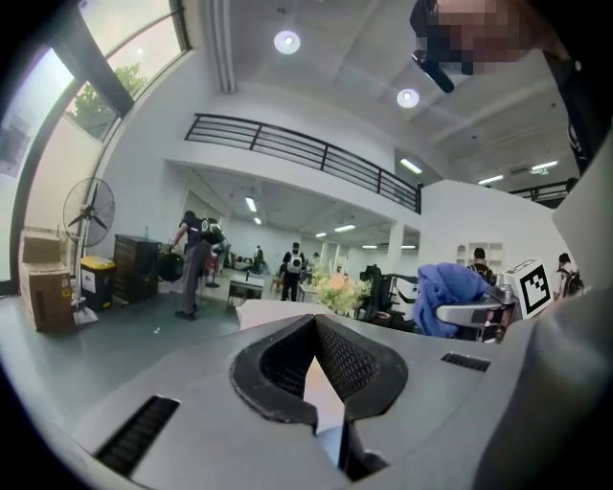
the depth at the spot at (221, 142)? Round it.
approximately 232 centimeters
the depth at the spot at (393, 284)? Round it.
approximately 250 centimeters
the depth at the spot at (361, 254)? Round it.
approximately 620 centimeters
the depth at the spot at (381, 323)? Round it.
approximately 165 centimeters
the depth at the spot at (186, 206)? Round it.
approximately 312 centimeters
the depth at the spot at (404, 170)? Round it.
approximately 428 centimeters
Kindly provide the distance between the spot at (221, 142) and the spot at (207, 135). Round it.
approximately 38 centimeters
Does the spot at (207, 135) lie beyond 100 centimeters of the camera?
yes
